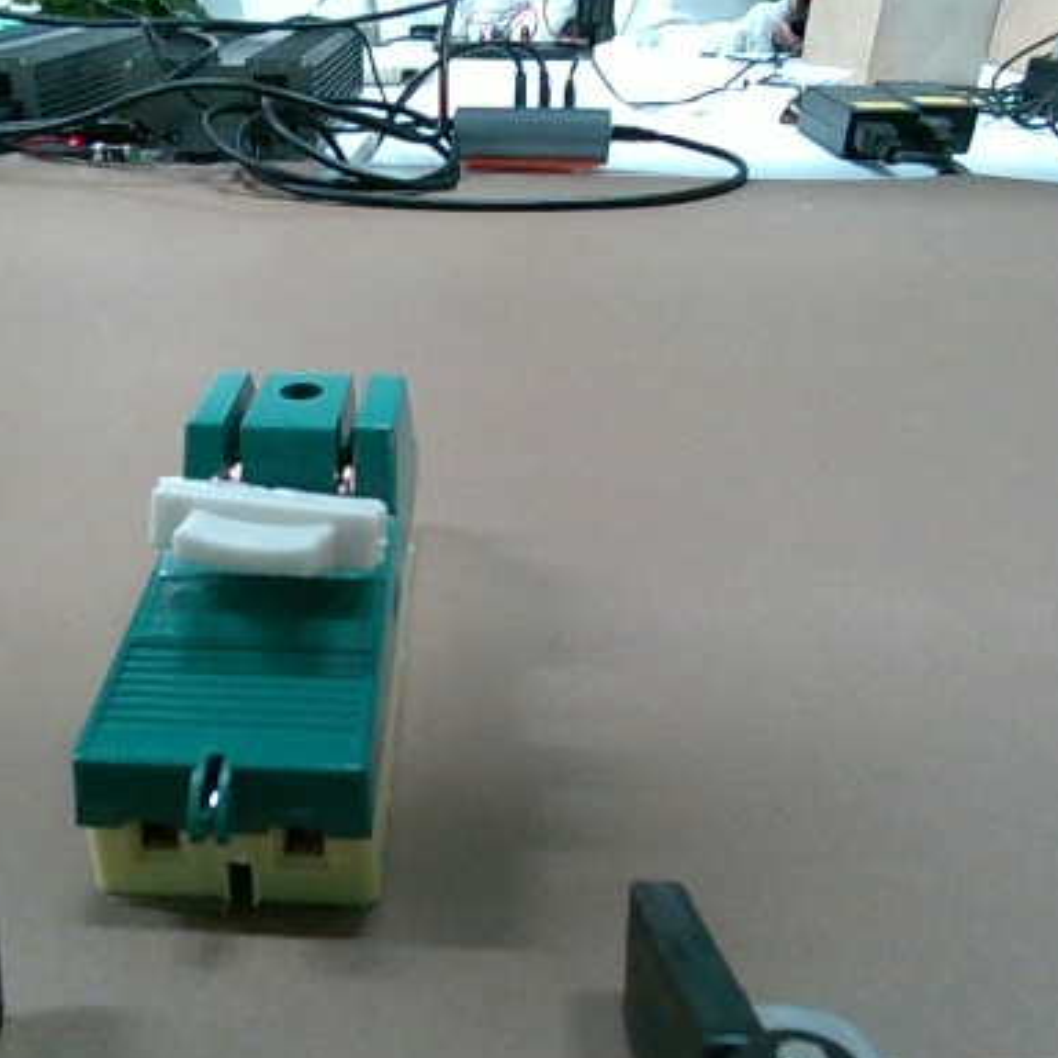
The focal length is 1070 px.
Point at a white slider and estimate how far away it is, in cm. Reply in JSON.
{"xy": [232, 527], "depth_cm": 17.1}
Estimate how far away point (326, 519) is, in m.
0.173
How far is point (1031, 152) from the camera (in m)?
0.659
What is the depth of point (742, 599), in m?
0.239
